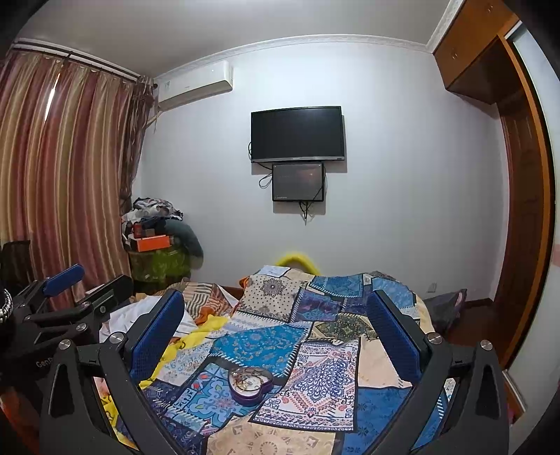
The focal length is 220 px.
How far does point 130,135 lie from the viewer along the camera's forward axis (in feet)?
5.760

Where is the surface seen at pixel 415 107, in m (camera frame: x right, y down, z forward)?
(1.191, -1.033, 1.289)

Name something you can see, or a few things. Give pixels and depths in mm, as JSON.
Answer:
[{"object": "patchwork quilt", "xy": [315, 382], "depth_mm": 353}, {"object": "green-covered stand", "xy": [159, 264], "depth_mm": 1568}, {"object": "orange box", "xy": [154, 243], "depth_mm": 1540}, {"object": "smaller screen", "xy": [298, 181], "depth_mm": 1579}, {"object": "dark television", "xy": [298, 134], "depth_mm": 1532}, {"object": "air conditioner", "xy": [194, 85], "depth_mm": 1616}]

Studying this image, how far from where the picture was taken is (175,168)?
1.941 m

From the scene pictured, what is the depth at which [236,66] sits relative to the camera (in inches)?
64.27

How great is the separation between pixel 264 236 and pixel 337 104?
1.255 metres

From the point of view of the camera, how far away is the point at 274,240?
177.5 cm

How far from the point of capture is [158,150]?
1.976m

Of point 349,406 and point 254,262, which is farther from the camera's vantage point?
point 254,262

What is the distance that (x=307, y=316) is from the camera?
2.660 ft

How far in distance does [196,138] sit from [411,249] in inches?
84.42

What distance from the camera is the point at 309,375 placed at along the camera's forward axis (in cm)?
37.9

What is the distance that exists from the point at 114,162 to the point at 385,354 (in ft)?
7.800

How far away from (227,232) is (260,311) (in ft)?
3.797

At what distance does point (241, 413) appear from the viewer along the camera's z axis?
1.002 feet

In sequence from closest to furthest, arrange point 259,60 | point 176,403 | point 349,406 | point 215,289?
point 349,406
point 176,403
point 215,289
point 259,60

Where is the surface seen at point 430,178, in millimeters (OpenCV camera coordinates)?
(1263, -426, 1355)

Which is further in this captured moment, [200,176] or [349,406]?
[200,176]
